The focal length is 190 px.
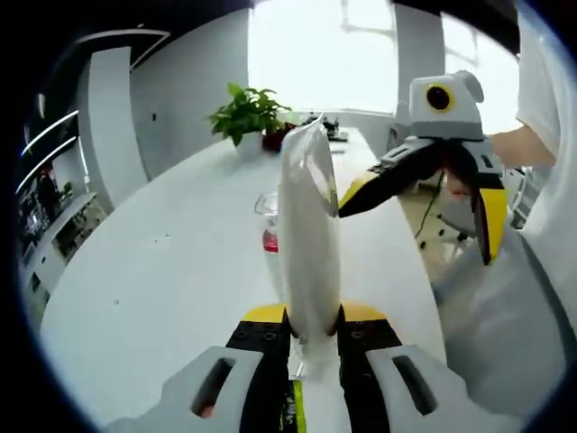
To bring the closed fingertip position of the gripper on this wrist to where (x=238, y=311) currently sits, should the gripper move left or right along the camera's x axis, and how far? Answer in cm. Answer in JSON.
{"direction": "left", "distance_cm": 10.1}

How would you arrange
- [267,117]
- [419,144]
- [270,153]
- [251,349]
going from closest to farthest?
1. [251,349]
2. [419,144]
3. [267,117]
4. [270,153]

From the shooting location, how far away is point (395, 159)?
0.161 m

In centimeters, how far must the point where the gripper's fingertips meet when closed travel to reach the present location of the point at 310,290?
5.4

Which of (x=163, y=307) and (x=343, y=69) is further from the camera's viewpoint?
(x=343, y=69)

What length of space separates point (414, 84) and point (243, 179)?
619 millimetres

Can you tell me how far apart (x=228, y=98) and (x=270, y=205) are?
2.398 meters

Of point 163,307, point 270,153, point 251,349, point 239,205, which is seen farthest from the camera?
point 270,153

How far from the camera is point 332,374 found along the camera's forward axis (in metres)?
0.174

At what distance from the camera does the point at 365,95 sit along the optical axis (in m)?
1.732

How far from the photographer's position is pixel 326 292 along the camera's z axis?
78 mm

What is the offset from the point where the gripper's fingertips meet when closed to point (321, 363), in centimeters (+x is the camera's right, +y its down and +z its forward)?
(1.9, 12.4, 6.3)

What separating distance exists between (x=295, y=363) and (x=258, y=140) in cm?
88.2

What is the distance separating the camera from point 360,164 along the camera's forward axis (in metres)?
0.726

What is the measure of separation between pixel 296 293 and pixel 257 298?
224 millimetres

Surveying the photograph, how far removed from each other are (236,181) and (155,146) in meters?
2.821

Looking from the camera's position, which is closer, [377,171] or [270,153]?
[377,171]

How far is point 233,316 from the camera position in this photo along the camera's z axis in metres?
0.242

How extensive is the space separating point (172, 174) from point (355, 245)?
0.972 m

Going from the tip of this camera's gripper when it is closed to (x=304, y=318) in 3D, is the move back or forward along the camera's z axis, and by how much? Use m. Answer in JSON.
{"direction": "back", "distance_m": 0.042}

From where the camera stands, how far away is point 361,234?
1.251 ft

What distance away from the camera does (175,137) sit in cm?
207.2

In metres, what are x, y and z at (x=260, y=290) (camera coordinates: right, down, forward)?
(-0.075, 0.108, 0.281)

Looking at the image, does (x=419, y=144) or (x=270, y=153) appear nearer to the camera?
(x=419, y=144)

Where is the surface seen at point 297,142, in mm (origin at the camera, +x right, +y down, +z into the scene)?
(-4, -29, 65)

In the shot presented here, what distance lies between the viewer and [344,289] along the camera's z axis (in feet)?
0.918

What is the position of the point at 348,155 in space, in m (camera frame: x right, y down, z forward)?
(0.186, -0.303, 0.821)
